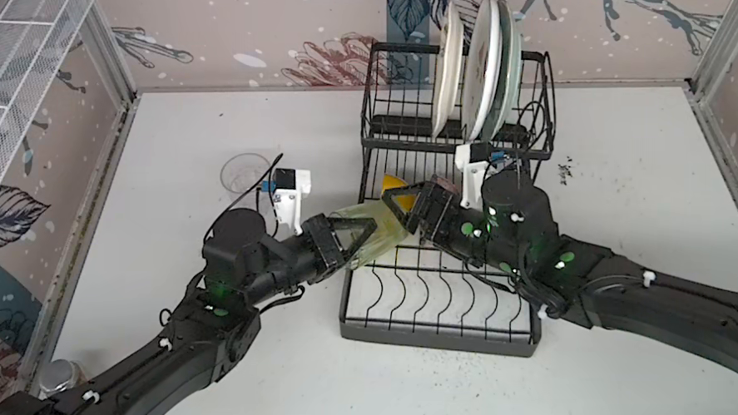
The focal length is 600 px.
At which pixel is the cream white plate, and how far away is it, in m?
(448, 71), 0.764 m
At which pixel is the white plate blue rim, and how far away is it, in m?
(482, 94), 0.757 m
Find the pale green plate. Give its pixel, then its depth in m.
(511, 44), 0.755 m
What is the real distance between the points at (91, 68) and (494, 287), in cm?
89.5
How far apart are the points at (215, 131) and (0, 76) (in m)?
0.412
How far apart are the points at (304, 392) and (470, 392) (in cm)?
23.3
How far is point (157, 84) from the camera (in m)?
1.267
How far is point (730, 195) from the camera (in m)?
1.078
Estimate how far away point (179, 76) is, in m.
1.256
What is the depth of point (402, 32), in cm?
119.3
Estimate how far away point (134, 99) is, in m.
1.257
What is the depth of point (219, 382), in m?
0.628
